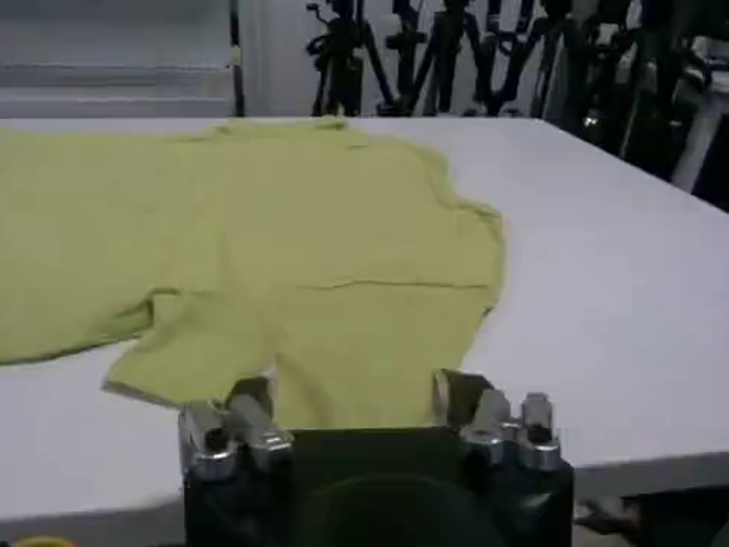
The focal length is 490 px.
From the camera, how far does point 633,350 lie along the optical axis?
0.262 m

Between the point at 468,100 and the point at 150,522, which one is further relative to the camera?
the point at 468,100

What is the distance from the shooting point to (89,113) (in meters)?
1.016

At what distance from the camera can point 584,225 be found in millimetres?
400

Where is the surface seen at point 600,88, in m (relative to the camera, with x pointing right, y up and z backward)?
(0.609, 0.477, -1.289)

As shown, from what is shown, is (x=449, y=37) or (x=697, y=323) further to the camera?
(x=449, y=37)

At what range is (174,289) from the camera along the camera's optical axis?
10.61 inches

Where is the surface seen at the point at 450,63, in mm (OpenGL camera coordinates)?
(216, 529, -1252)

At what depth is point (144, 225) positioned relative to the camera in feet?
1.208

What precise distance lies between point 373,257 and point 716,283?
22.5cm

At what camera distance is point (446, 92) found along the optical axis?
1293mm

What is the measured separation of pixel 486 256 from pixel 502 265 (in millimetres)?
14

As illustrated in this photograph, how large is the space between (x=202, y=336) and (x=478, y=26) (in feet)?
4.242

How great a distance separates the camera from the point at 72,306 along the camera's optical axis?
0.273m

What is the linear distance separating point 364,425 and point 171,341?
0.356ft

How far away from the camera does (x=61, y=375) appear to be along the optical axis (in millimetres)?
226

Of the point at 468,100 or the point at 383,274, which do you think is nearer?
the point at 383,274

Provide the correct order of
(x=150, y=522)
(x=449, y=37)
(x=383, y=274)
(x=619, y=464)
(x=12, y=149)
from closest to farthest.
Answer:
1. (x=150, y=522)
2. (x=619, y=464)
3. (x=383, y=274)
4. (x=12, y=149)
5. (x=449, y=37)

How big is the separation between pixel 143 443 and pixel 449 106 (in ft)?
4.205

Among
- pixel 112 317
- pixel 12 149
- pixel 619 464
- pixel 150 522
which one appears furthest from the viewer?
pixel 12 149

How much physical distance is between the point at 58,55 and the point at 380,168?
125.9 cm

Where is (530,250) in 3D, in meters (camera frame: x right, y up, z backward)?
(0.119, 0.016, -0.357)

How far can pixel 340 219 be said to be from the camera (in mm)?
391
